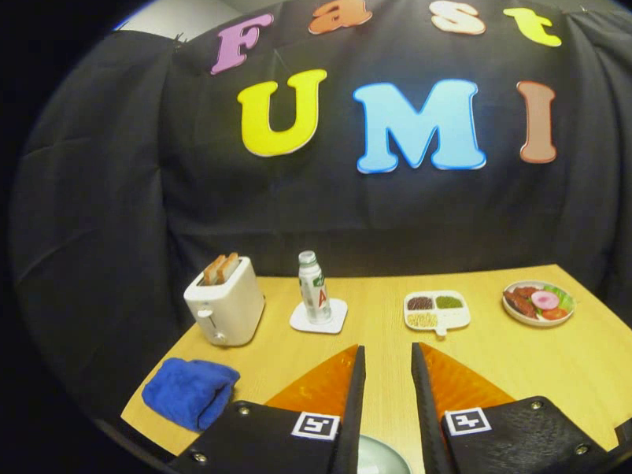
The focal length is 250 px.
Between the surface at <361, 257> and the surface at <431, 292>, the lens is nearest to the surface at <431, 292>.
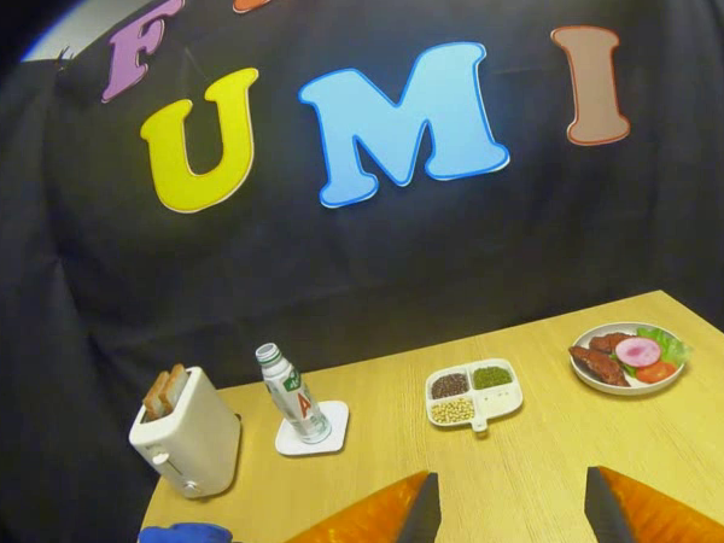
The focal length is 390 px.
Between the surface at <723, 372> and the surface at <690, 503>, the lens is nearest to the surface at <690, 503>.
